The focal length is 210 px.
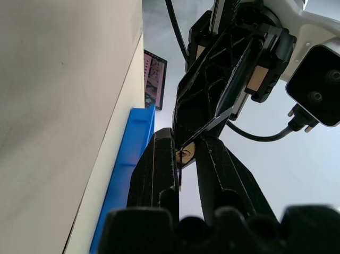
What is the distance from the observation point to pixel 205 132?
0.090 metres

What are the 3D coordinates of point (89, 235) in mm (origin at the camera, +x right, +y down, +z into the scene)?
(-127, 180, 338)

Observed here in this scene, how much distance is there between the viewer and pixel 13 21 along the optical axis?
0.386 feet

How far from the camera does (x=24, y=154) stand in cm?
14.8

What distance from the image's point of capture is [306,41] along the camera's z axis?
13.0 cm

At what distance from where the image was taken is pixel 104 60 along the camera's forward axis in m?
0.280

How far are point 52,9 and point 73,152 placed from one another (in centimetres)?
14.4

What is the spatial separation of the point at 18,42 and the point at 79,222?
0.244 metres

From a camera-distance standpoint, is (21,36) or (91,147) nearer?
(21,36)

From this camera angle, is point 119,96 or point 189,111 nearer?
point 189,111

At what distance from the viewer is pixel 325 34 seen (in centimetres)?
12.4

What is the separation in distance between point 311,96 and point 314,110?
0.033ft

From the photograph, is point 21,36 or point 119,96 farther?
point 119,96

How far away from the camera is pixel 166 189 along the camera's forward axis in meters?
0.061

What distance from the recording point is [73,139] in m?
0.227

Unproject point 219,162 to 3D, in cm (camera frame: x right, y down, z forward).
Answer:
(1.8, 1.2, 7.0)

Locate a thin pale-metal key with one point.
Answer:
[180, 165]

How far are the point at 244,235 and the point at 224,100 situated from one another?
0.185 ft
